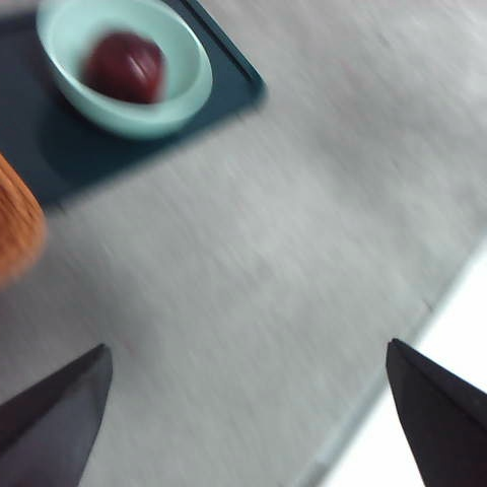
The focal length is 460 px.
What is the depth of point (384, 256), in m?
0.443
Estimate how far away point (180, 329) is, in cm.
33.4
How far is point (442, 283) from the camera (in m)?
0.459
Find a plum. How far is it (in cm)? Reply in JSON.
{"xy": [124, 68], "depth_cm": 35.1}
